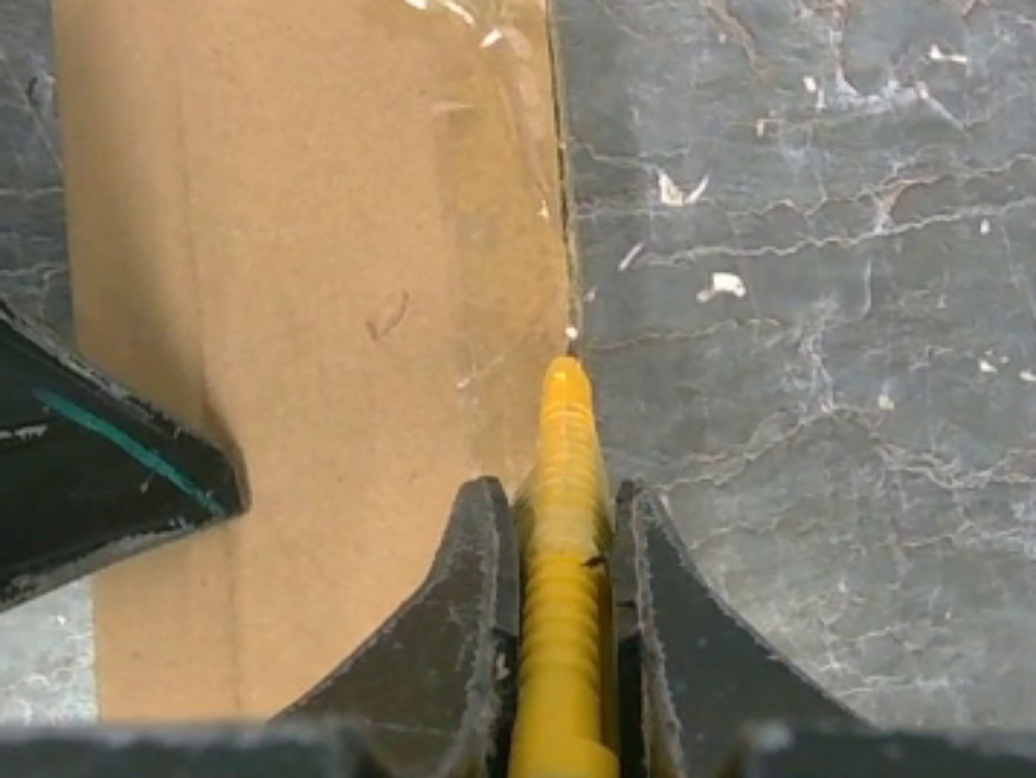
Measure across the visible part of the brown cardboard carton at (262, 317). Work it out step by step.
Physical size ~ 9.0 cm
Opposite edges: (79, 329), (571, 298)
Size in the image = sqrt((571 - 79)**2 + (329 - 298)**2) = 493 px
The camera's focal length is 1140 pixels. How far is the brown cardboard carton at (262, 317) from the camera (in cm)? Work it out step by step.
Distance from the camera = focal length * physical size / size in the image = 1140 * 9.0 / 493 = 20.8 cm
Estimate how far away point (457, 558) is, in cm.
11.8
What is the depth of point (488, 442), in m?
0.208
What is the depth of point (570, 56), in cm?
26.2
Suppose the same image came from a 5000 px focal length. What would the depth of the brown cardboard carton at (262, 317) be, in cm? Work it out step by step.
Distance from the camera = focal length * physical size / size in the image = 5000 * 9.0 / 493 = 91.3 cm
